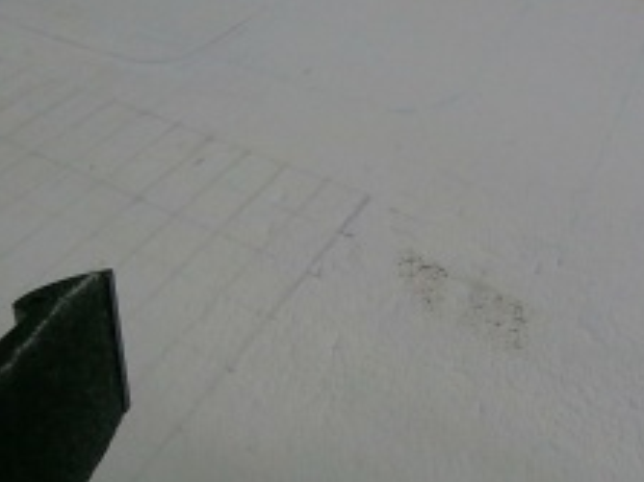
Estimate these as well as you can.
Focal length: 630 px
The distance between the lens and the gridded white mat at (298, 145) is 10.9 in.
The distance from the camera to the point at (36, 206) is 9.7 in.
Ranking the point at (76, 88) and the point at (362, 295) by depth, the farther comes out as the point at (76, 88).
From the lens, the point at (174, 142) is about 10.9 in away.
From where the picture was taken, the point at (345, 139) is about 11.0 in away.
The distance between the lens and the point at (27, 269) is 8.7 in.
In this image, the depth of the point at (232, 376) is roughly 7.4 in.
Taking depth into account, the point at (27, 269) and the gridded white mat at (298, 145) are 4.7 in apart.
